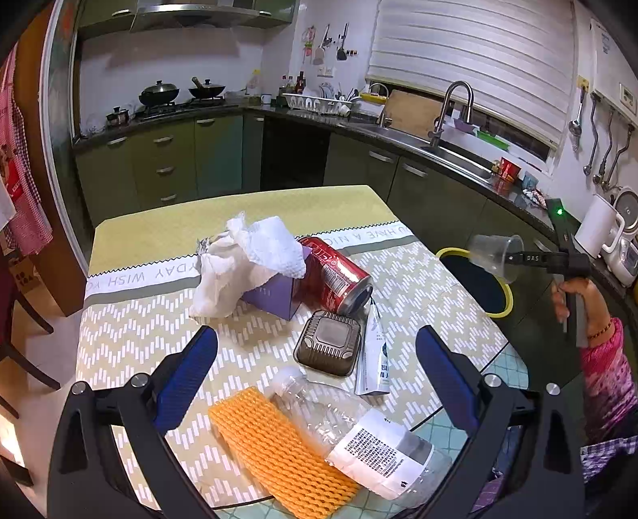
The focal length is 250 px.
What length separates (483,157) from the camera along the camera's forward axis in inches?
43.61

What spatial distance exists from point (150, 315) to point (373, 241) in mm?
391

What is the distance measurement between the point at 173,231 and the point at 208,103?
1715 mm

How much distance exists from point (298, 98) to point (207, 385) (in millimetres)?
1820

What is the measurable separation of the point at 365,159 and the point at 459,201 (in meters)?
0.477

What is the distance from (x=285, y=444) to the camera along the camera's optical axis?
6.10 inches

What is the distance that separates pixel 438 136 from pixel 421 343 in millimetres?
1394

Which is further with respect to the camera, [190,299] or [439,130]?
[439,130]

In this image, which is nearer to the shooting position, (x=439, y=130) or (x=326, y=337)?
(x=326, y=337)

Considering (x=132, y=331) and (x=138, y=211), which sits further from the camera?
(x=138, y=211)

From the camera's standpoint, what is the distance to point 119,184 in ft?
3.870

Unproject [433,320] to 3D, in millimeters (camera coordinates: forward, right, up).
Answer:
(326, 167, -88)

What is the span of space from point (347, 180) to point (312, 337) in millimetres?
1085

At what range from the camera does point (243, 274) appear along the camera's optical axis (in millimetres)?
248

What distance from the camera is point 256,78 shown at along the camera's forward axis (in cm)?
191.8

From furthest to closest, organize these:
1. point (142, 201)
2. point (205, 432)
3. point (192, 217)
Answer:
point (142, 201) > point (192, 217) > point (205, 432)

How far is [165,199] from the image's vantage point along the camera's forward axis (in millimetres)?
1510

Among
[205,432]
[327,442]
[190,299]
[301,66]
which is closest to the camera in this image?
[327,442]

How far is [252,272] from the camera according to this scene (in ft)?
0.807

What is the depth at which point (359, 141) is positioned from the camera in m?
1.062

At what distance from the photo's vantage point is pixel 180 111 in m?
1.298

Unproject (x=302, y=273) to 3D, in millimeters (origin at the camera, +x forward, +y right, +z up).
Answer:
(254, -17, -14)

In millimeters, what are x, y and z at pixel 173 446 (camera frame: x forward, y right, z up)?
(151, -135, -175)
